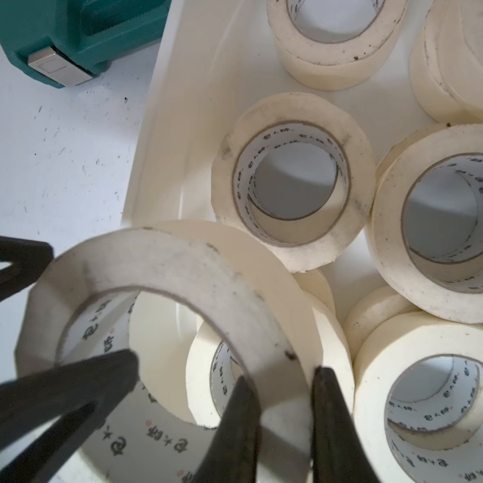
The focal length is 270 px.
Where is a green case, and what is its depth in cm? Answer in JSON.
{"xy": [68, 38], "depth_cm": 24.9}
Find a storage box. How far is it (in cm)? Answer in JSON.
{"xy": [154, 137], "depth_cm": 18.8}
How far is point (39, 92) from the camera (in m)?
0.302
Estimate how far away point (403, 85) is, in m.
0.241
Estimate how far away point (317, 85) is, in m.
0.245
